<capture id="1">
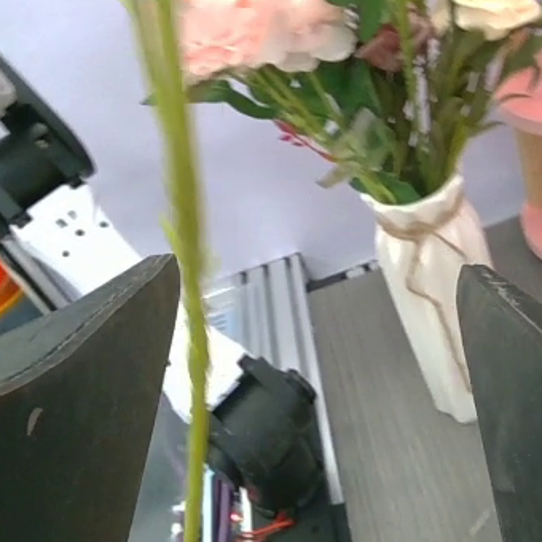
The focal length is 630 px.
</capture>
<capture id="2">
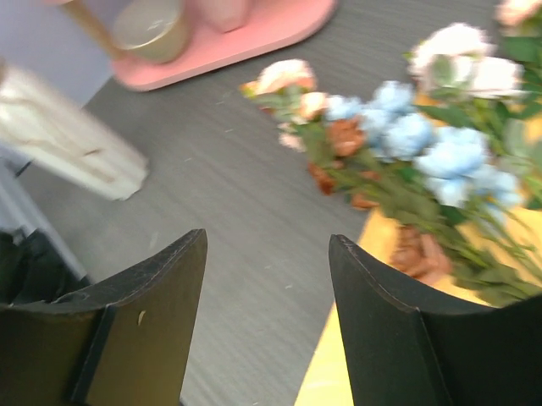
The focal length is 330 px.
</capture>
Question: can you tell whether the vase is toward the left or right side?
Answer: left

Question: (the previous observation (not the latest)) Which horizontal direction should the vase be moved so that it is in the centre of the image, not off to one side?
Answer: left

